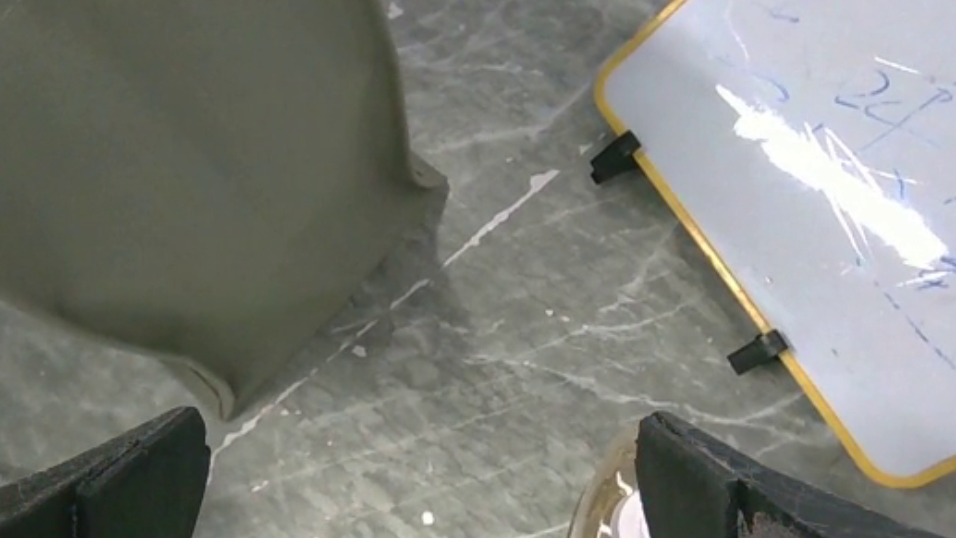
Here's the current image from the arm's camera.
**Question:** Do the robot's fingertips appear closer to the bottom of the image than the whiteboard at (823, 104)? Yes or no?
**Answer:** Yes

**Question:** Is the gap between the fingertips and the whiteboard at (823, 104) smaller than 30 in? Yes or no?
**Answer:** Yes

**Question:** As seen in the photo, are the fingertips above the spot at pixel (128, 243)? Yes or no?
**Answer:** No

